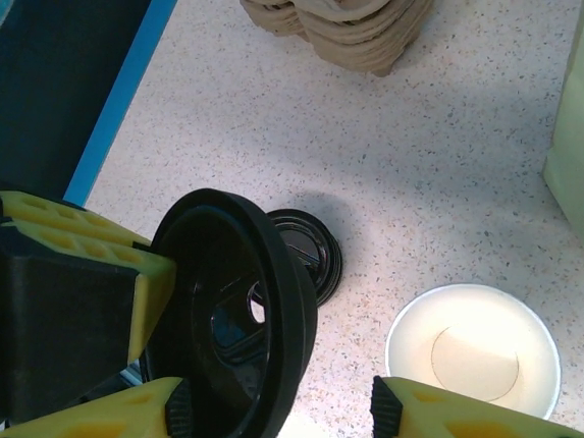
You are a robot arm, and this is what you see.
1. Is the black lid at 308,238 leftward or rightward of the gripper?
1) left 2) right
2
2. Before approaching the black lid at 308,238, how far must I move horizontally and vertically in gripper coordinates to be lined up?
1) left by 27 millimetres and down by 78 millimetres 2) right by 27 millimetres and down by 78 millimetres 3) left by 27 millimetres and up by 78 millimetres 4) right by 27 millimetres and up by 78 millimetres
2
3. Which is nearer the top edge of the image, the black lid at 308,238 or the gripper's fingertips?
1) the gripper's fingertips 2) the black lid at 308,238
2
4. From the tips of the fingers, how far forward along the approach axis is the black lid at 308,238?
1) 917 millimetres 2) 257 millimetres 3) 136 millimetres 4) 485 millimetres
2
